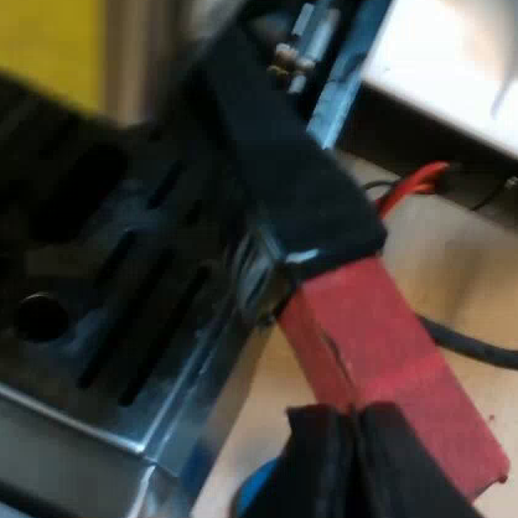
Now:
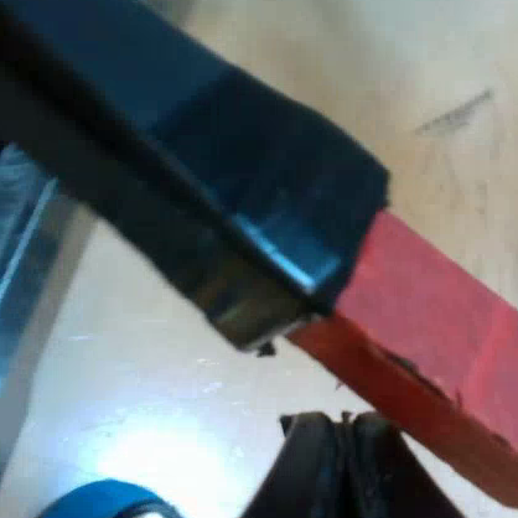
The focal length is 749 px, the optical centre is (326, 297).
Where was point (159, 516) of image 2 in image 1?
hidden
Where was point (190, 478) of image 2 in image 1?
hidden
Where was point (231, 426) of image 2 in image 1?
hidden
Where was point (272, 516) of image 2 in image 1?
on the gripper
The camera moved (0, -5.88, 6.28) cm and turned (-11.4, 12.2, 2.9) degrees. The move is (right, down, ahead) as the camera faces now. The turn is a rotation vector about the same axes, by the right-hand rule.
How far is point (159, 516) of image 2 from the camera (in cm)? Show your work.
In image 1: hidden, so can't triangulate
Depth ≈ 20.3 cm
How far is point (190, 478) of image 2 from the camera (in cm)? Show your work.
In image 1: hidden, so can't triangulate
Depth ≈ 27.3 cm
